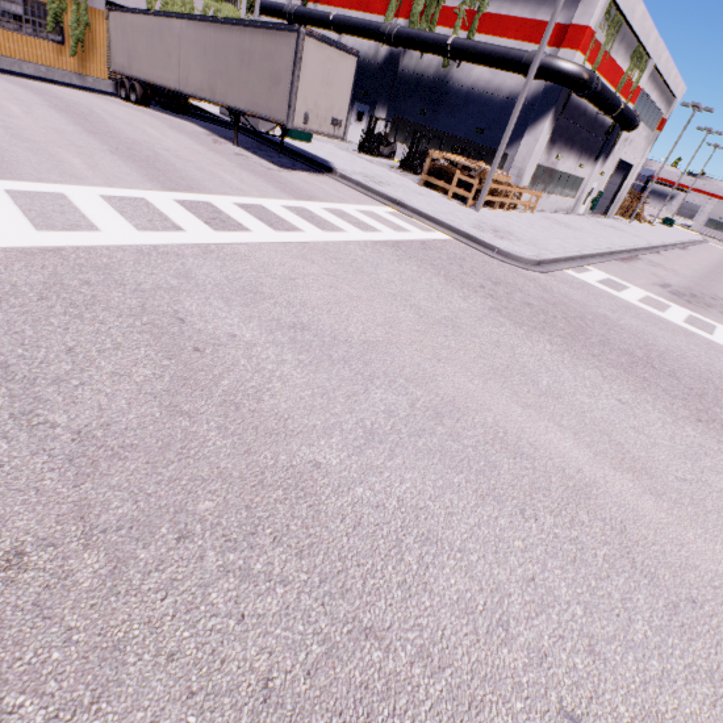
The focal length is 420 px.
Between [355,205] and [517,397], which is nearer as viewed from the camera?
[517,397]

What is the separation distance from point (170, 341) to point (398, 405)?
276cm

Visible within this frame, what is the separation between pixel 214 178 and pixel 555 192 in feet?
79.3

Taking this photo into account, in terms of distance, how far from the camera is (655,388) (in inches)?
299

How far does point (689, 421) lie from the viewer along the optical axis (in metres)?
6.83

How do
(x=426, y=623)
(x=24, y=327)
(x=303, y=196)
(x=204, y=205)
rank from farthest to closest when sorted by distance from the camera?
1. (x=303, y=196)
2. (x=204, y=205)
3. (x=24, y=327)
4. (x=426, y=623)

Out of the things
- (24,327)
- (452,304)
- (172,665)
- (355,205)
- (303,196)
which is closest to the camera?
(172,665)

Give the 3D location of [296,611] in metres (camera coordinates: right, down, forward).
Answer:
(-0.42, 1.64, 2.82)

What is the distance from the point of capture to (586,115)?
24280 millimetres

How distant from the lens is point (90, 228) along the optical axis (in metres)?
6.82

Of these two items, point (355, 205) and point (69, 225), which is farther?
point (355, 205)

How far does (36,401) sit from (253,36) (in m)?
15.5

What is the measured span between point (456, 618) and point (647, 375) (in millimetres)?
7156

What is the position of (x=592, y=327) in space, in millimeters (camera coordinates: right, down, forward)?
(5364, -779, 9587)

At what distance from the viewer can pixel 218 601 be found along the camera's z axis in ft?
9.04

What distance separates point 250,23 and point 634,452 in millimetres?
17080

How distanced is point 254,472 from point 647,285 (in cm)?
1754

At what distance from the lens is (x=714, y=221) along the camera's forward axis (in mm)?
66934

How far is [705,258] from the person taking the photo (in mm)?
32657

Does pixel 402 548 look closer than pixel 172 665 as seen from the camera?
No

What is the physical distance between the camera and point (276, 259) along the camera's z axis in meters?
7.85

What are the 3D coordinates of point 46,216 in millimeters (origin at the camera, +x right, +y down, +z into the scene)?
(-4976, -2305, 6758)

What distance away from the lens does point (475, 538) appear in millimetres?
3698
